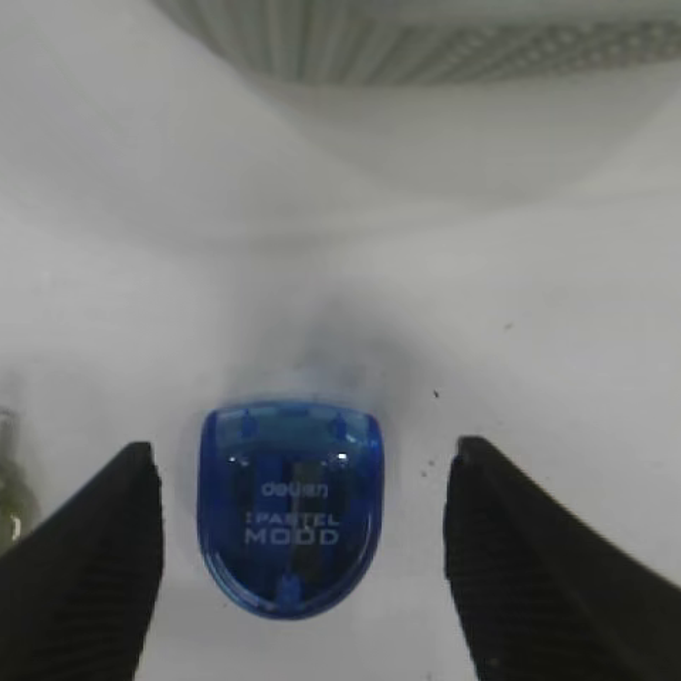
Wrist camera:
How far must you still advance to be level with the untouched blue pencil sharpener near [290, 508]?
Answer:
0.3 inches
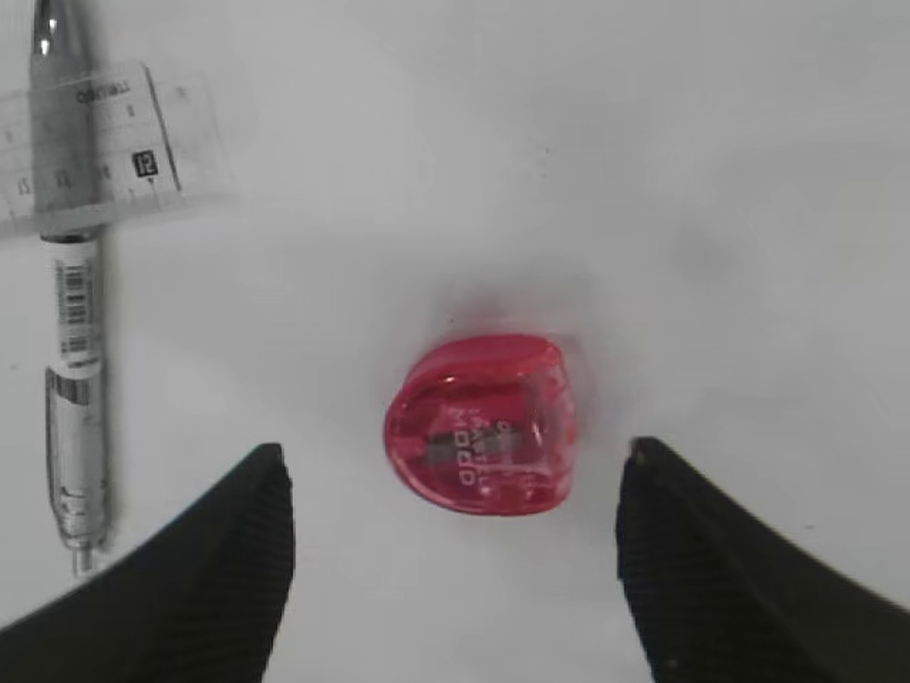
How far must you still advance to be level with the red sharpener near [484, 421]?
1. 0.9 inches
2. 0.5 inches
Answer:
1
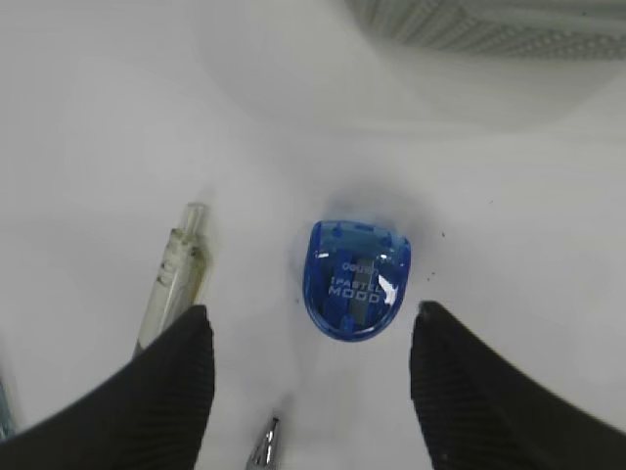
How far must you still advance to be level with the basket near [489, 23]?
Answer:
0.6 inches
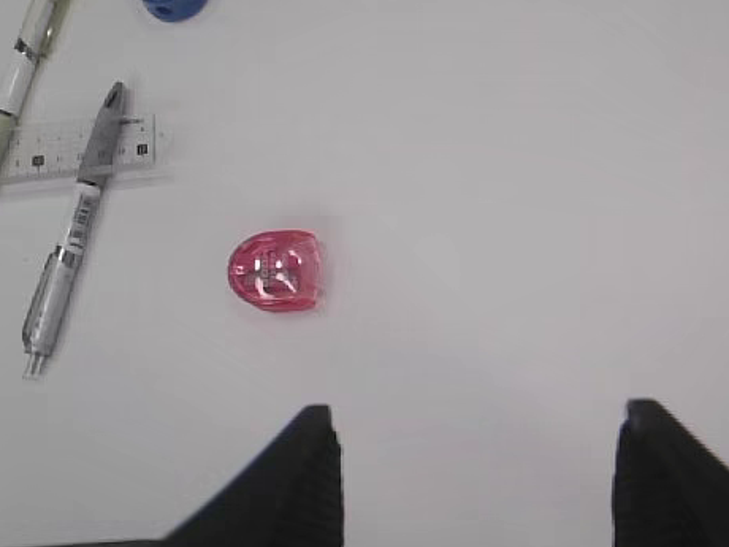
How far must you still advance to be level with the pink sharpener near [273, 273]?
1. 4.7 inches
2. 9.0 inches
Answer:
2
